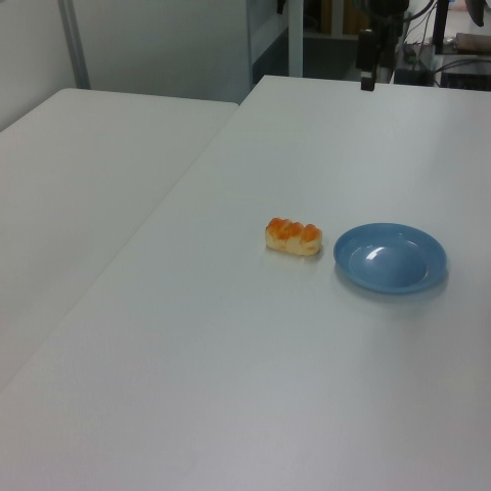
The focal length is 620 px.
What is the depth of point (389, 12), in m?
0.929
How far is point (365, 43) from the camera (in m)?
0.938
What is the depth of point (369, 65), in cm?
95.0
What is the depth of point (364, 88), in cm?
100.4
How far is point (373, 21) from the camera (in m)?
0.944
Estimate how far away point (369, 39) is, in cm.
93.1
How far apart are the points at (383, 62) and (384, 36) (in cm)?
10.4
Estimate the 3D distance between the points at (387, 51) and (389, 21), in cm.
8.4
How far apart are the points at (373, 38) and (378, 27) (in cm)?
3.0
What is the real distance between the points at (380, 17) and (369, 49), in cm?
4.9
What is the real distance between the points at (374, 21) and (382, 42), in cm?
3.8
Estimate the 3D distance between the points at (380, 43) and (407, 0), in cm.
7.2
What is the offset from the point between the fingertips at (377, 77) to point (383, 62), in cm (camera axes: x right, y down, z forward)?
1.5, -3.2, 2.7
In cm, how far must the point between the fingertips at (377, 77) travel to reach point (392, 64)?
4.4
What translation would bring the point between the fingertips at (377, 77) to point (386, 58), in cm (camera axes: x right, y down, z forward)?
1.9, -3.6, 1.9
